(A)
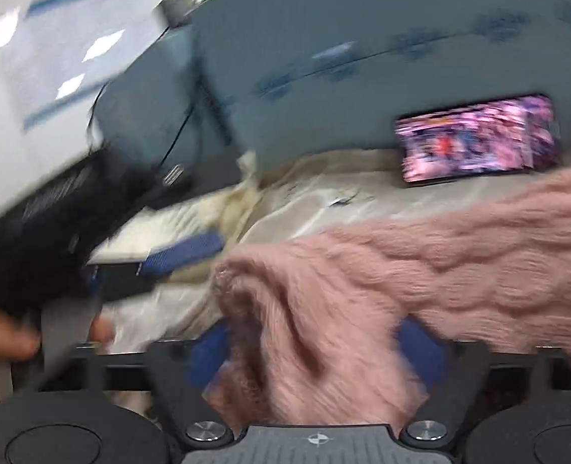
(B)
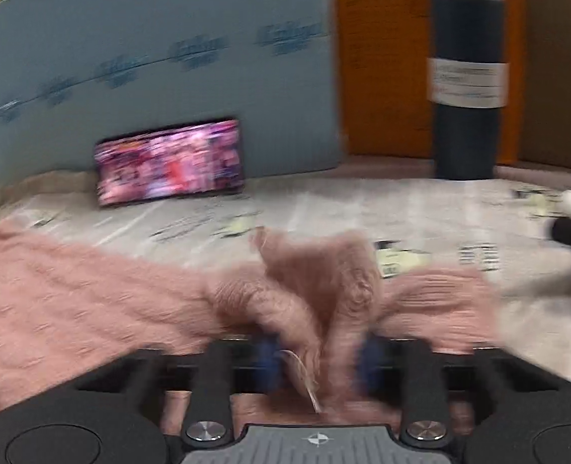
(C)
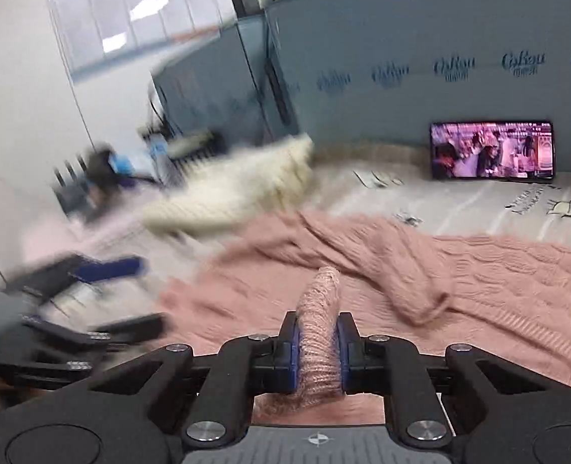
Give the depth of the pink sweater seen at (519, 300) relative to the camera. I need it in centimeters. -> 21.8 centimeters
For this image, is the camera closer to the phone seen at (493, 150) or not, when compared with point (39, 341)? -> No
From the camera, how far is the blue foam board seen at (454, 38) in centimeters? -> 37.5 centimeters
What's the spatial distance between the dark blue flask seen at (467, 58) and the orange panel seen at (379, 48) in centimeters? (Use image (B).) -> 9.8 centimeters
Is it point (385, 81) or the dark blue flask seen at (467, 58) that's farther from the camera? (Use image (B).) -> Point (385, 81)
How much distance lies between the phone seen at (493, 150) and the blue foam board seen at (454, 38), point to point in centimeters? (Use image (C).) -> 14.5 centimeters
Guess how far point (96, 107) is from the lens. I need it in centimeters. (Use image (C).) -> 210.6 centimeters
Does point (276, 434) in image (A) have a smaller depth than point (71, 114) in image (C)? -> Yes
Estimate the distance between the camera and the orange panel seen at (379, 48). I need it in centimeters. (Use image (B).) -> 32.7 centimeters
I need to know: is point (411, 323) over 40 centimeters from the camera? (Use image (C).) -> No
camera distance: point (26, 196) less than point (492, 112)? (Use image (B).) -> No
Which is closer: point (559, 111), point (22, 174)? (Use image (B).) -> Point (559, 111)
